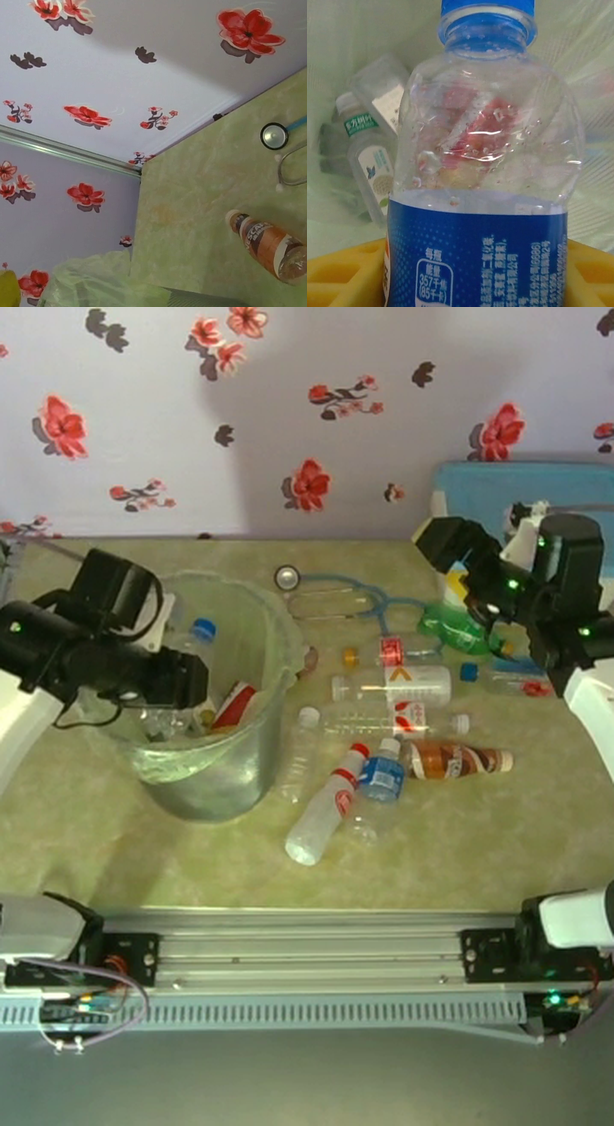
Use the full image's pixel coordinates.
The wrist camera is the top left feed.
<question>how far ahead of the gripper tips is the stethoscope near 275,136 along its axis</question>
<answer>0.380 m</answer>
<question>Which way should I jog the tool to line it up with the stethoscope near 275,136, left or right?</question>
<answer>right</answer>
